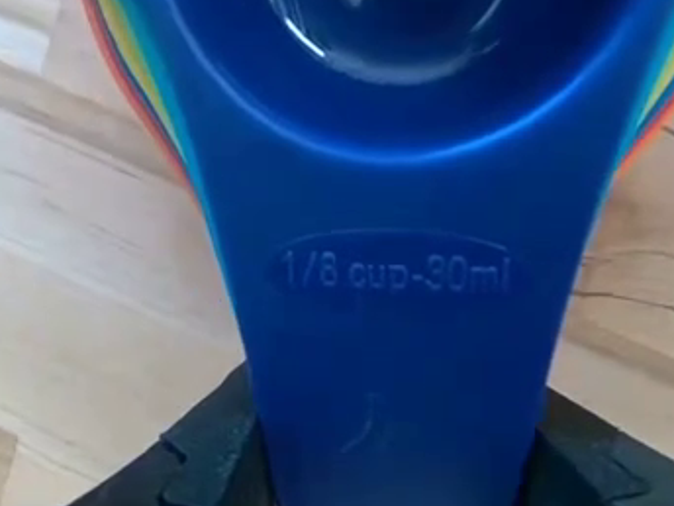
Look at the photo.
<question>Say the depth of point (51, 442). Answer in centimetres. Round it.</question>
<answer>around 17 cm</answer>
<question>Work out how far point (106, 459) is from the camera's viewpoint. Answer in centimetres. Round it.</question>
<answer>around 17 cm</answer>
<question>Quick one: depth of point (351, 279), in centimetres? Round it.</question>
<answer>around 7 cm</answer>
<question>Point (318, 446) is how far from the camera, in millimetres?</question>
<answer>around 80 mm</answer>
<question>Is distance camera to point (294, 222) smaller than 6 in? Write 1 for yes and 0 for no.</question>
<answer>1</answer>
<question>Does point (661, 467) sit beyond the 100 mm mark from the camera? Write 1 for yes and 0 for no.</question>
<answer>0</answer>
